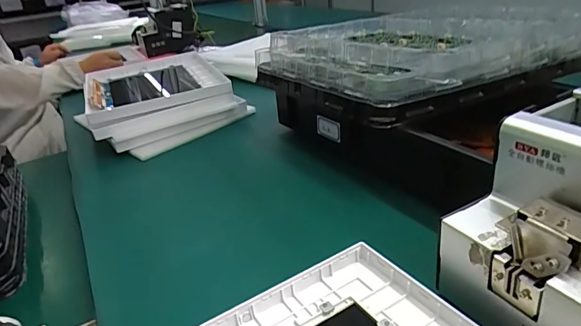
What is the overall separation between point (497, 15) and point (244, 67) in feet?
1.936

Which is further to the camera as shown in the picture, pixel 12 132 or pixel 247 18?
pixel 247 18

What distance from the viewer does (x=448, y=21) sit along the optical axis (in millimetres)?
850

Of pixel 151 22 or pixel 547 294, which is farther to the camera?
pixel 151 22

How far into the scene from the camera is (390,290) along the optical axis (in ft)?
1.175

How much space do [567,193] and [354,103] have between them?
25.5 cm

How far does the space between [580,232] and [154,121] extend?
0.669 meters

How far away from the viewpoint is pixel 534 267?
0.892ft

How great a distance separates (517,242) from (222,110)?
2.064 feet

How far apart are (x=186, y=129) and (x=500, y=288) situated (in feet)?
2.041

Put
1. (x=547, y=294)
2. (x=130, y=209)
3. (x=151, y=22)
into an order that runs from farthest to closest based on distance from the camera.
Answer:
(x=151, y=22), (x=130, y=209), (x=547, y=294)

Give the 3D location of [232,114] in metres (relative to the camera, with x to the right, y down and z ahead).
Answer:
(-0.116, -0.096, 0.837)

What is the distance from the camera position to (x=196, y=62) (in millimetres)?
1079

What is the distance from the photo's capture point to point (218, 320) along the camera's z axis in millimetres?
330

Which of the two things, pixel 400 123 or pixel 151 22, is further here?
pixel 151 22

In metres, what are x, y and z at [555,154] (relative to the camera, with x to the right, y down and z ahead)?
(0.177, -0.006, 0.286)

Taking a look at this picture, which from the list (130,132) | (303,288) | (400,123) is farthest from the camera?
(130,132)

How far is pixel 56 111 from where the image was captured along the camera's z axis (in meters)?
1.421

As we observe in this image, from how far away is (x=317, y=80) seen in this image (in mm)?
558

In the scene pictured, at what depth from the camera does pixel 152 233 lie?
0.889m

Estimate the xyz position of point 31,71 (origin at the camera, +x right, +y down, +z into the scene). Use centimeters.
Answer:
(-76.5, -27.0, 123.2)

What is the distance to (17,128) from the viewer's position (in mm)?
1369

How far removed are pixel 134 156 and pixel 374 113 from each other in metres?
0.463
